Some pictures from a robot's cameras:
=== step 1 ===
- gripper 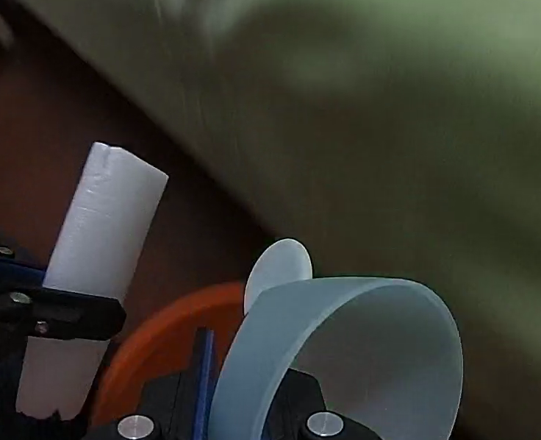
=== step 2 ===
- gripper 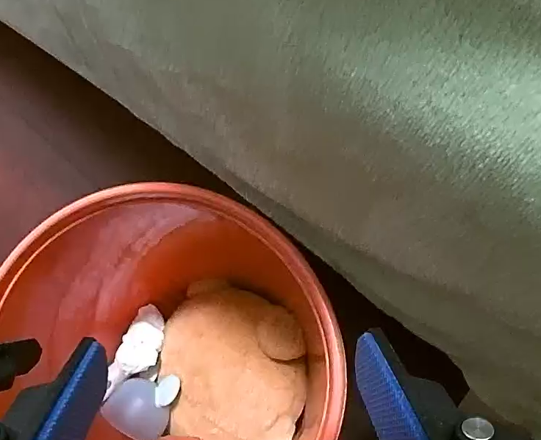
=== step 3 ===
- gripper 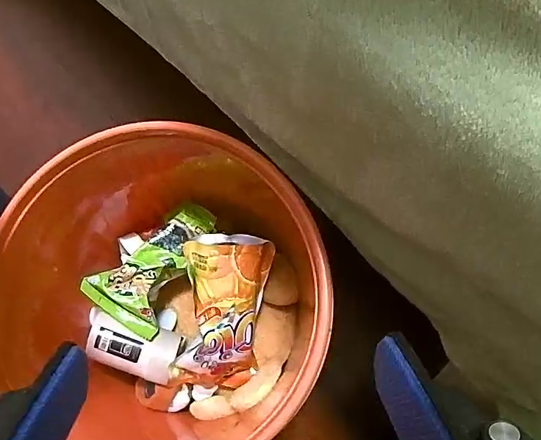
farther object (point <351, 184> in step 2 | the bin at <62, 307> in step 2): The bin at <62, 307> in step 2
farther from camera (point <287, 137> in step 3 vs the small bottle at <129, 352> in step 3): The small bottle at <129, 352> in step 3
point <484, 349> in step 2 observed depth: 18.4 centimetres
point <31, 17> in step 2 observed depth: 29.4 centimetres
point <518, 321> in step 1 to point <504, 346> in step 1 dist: 1.6 centimetres
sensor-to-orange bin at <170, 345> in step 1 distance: 34.3 centimetres
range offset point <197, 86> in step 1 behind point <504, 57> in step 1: 14.4 centimetres
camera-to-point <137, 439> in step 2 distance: 35.9 centimetres
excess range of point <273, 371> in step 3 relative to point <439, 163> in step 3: 22.3 centimetres
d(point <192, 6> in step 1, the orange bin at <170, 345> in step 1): 25.3 centimetres
